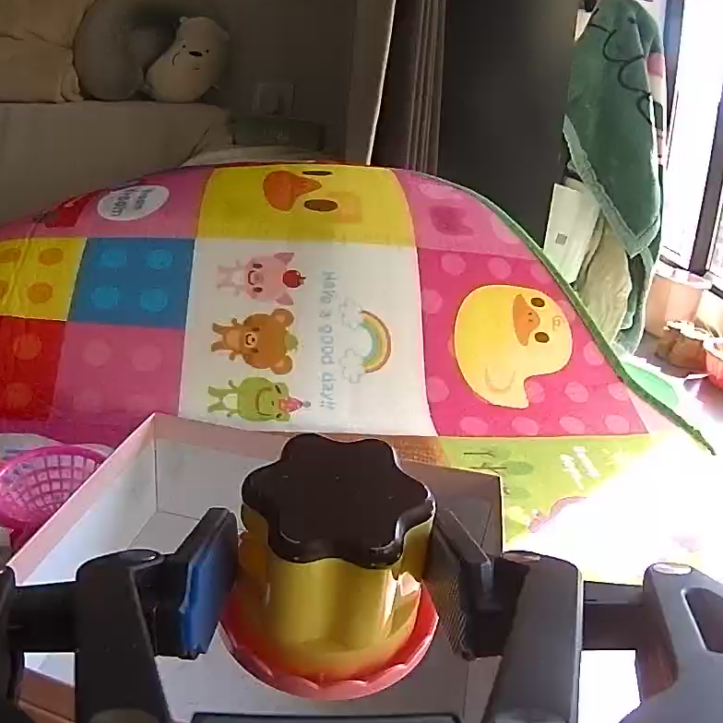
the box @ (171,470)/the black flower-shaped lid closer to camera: The black flower-shaped lid
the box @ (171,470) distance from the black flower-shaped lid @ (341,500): 11 inches
